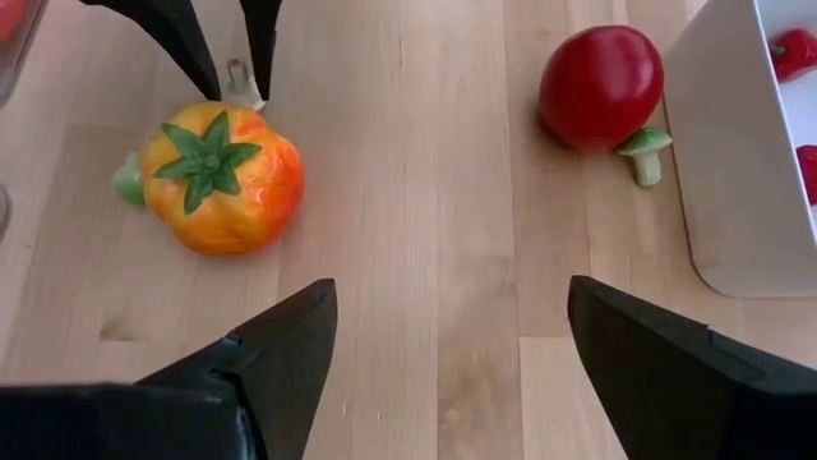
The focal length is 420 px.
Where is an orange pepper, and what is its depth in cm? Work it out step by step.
Location: (220, 166)
Edges: (167, 124), (279, 236)
Size in pixels = √((279 - 167)² + (236 - 124)²) = 158 px
Physical size ≈ 7.3 cm
Depth = focal length × physical size / size in pixels = 420 × 7.3 / 158 = 19.4 cm
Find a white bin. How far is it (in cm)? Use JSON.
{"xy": [742, 120], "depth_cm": 22.2}
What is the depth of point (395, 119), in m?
0.28
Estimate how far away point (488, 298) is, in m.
0.25
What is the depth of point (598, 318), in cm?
9.1
